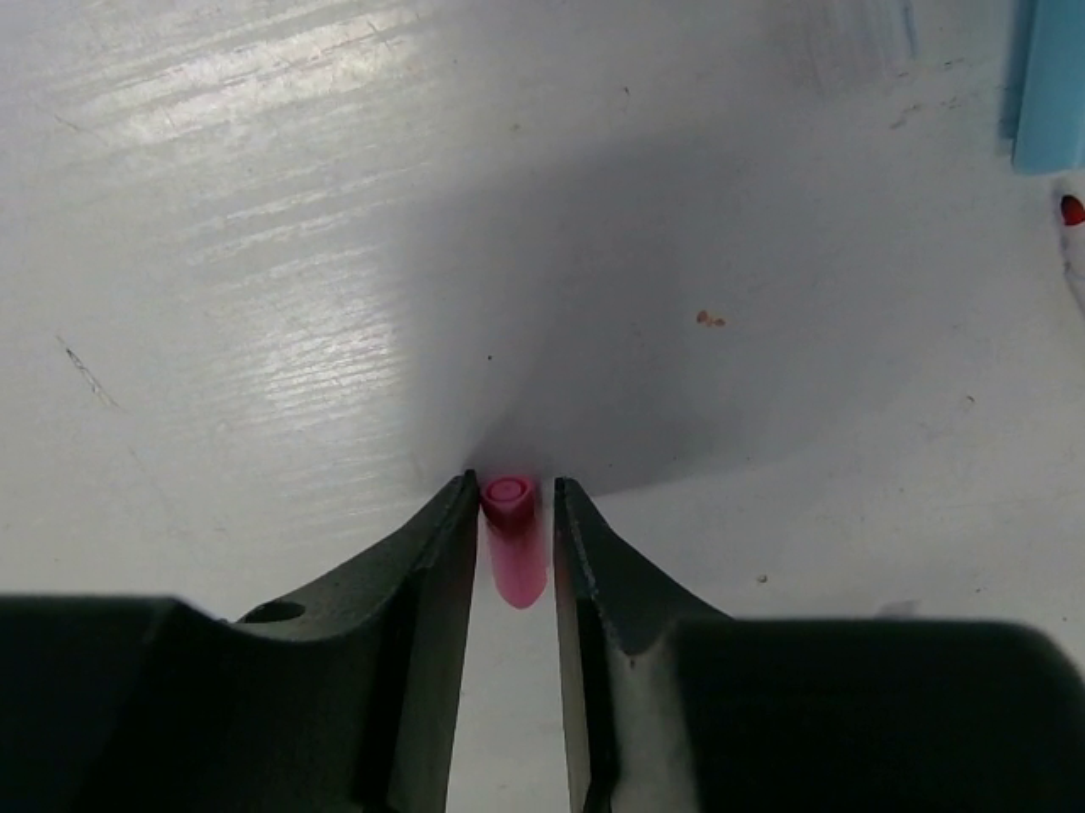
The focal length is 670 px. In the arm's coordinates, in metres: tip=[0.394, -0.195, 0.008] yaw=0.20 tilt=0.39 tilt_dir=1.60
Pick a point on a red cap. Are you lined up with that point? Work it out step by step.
Red cap: at (506, 495)
Going straight down, the gripper lands at: (513, 489)
Offset right in the image: about -0.002 m
Offset up in the image: about 0.000 m
Image right, in the arm's axes = (cos(yaw), sin(yaw)) = (cos(0.20), sin(0.20)) = (0.980, 0.199)
Image up, in the arm's axes = (-sin(yaw), cos(yaw)) = (-0.199, 0.980)
Move = offset right * image right + offset up * image up = -0.002 * (0.980, 0.199) + 0.000 * (-0.199, 0.980) = (-0.002, 0.000) m
Goal = tip + move = (0.394, -0.195) + (-0.002, 0.000) = (0.392, -0.195) m
Distance to move = sqrt((-0.002)^2 + 0.000^2) = 0.002 m
Lined up (within 0.02 m)? 0.002 < 0.02, so yes
